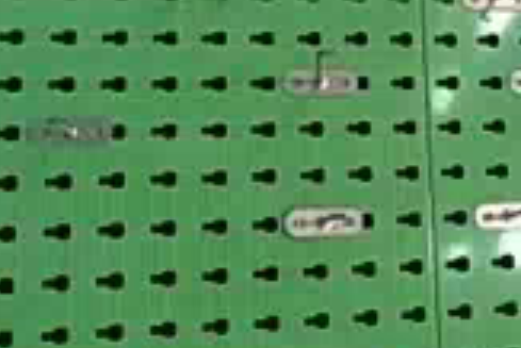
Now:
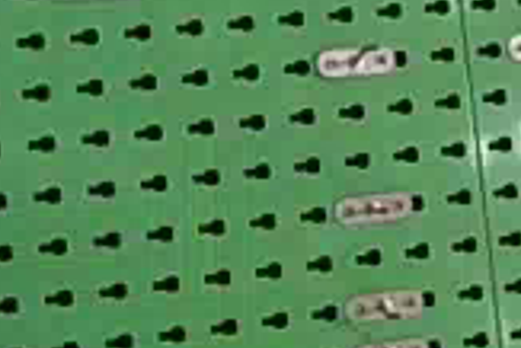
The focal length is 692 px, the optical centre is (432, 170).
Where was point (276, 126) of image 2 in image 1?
[239, 280]
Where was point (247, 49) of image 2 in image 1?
[218, 203]
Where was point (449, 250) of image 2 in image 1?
out of view
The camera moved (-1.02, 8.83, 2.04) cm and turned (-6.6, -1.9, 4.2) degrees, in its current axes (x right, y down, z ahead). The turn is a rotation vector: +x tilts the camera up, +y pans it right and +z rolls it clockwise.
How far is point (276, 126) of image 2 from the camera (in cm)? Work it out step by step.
Same point in image 1: (239, 280)
Lens distortion: small
Corrected for the turn = (239, 280) rotated by (6.6, 1.9, -4.2) degrees = (271, 212)
Disparity in y = 212 - 126 = 86 px
Pixels from centre = 212 - 170 = 42 px
Depth = (focal length · move down - pixels from centre · move ahead) / disparity = (692 · 8.83 - 42 · 2.04) / 86 = (6110.36 - 85.68) / 86 = 6024.68 / 86 = 70.1 cm
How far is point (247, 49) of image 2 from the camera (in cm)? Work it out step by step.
Same point in image 1: (218, 203)
Lens distortion: small
Corrected for the turn = (218, 203) rotated by (6.6, 1.9, -4.2) degrees = (243, 138)
Disparity in y = 138 - 49 = 89 px
Pixels from centre = 138 - 170 = -32 px
Depth = (focal length · move down - pixels from centre · move ahead) / disparity = (692 · 8.83 - (-32) · 2.04) / 89 = (6110.36 - (-65.28)) / 89 = 6175.64 / 89 = 69.4 cm
